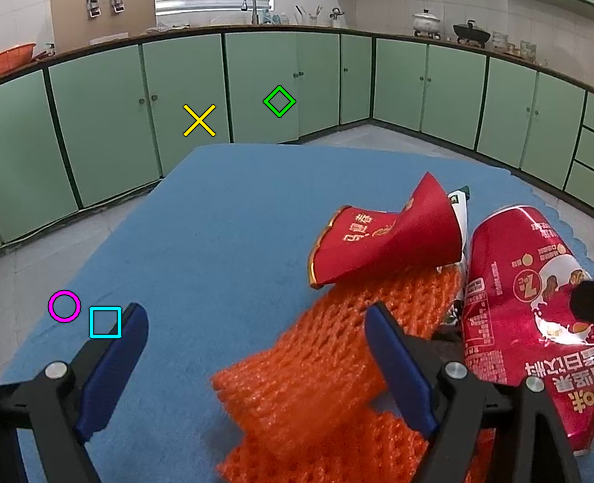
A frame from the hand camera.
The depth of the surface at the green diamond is sixty-nine inches.
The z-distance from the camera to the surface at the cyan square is eight inches.
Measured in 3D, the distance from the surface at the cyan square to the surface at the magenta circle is two inches.
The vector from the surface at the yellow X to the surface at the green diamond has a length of twenty-one inches.
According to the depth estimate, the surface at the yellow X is fifty-seven inches from the camera.
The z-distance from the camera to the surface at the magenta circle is nine inches.
